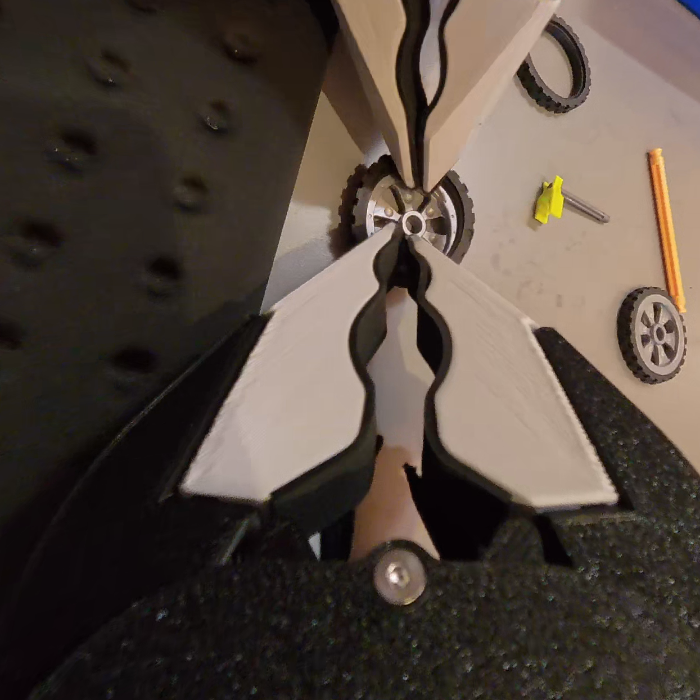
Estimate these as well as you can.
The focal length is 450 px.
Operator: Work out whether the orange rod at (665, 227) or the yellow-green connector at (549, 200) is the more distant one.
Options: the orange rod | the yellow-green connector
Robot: the orange rod
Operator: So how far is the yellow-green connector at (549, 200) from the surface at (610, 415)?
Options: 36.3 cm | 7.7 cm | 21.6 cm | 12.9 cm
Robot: 12.9 cm
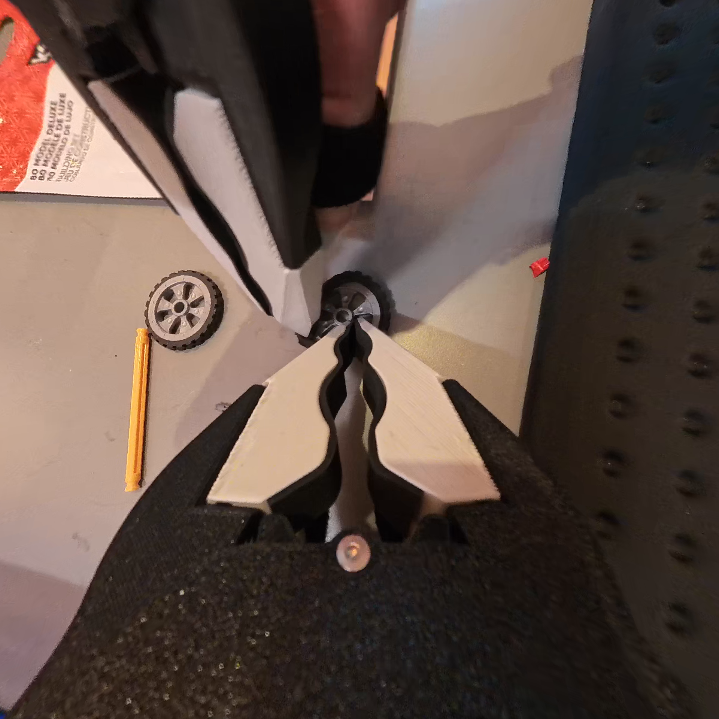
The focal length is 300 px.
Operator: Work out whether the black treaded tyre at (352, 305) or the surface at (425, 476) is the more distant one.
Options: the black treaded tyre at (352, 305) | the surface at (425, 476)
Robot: the black treaded tyre at (352, 305)
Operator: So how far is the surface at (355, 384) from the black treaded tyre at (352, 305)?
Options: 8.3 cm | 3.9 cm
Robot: 3.9 cm
